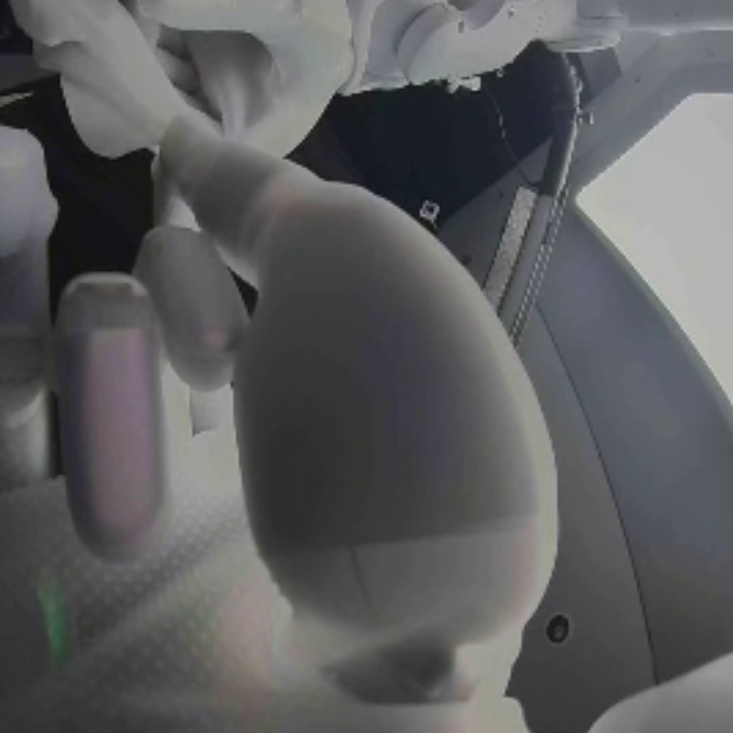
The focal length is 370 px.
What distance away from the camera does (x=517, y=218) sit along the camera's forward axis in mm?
738

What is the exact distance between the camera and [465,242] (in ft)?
9.00

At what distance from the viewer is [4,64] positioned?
181mm

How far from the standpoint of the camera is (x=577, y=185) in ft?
6.82
